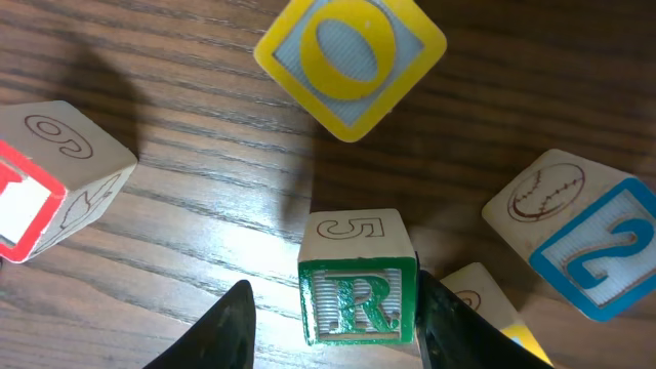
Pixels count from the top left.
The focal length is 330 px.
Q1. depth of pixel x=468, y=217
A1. It's 10.9cm away.

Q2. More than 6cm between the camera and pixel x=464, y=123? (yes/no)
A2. yes

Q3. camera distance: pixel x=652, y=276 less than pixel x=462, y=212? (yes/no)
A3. yes

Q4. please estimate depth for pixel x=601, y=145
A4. Its depth is about 10.0cm.

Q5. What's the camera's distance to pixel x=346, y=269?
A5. 8.2cm from the camera.

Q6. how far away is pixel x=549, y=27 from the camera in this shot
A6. That's 9.1cm.

